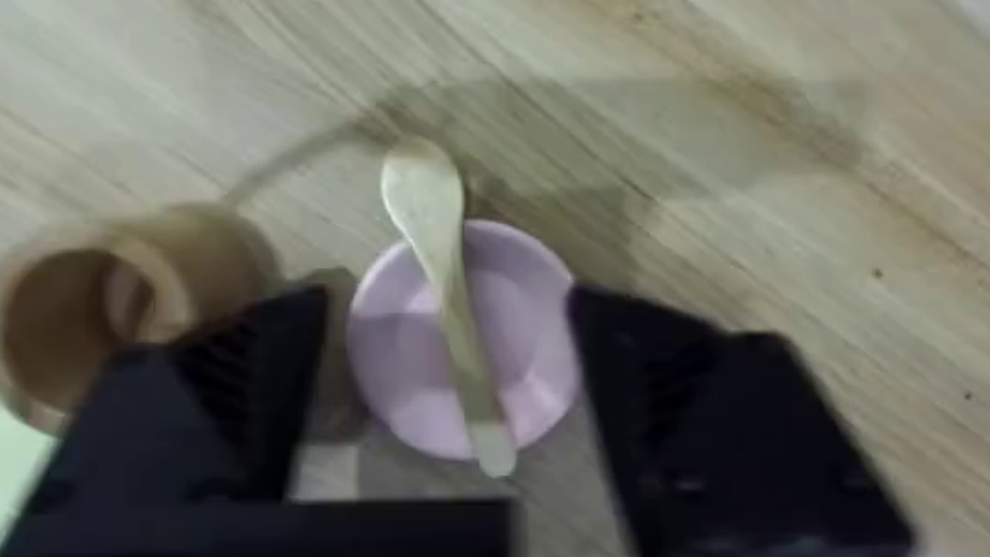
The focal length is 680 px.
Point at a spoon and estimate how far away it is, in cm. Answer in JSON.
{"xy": [420, 176], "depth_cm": 21.7}
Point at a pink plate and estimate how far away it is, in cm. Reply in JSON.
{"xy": [519, 278], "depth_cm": 22.0}
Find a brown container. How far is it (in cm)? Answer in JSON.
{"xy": [111, 285], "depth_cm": 21.1}
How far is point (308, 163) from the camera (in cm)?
22.5
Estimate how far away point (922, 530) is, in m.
0.236
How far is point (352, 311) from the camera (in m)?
0.218
